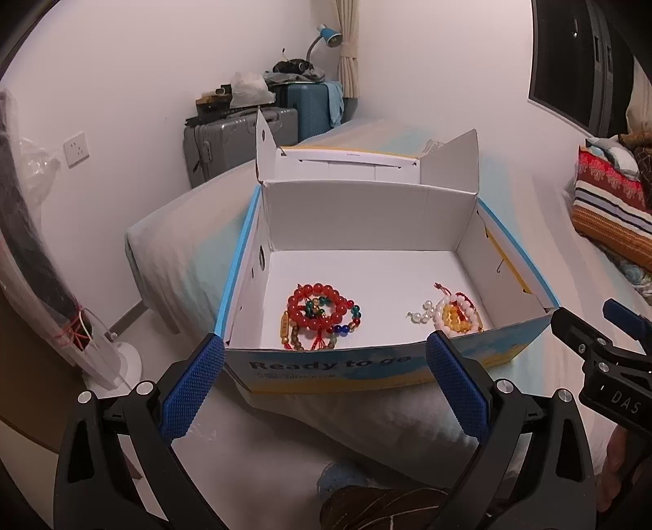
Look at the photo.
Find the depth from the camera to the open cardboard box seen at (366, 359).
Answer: Somewhere near 6.9 inches.
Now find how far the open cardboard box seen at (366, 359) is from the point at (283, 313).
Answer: Around 6.4 inches, point to point.
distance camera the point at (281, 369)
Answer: Depth: 7.1 inches.
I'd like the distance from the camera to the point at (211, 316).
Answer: Maybe 13.9 inches.
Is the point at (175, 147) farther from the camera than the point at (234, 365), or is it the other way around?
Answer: Probably the point at (175, 147).
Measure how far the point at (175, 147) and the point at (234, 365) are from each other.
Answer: Straight line: 38.9 inches.
